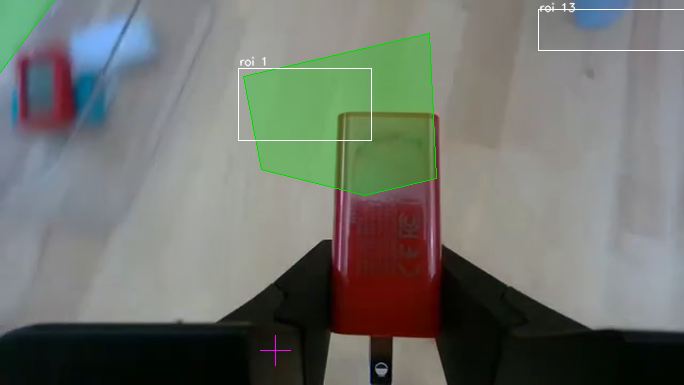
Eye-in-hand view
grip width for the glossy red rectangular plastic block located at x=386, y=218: 2.6 centimeters
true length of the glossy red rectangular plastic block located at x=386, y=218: 5.5 centimeters
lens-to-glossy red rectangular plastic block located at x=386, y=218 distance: 8.5 centimeters
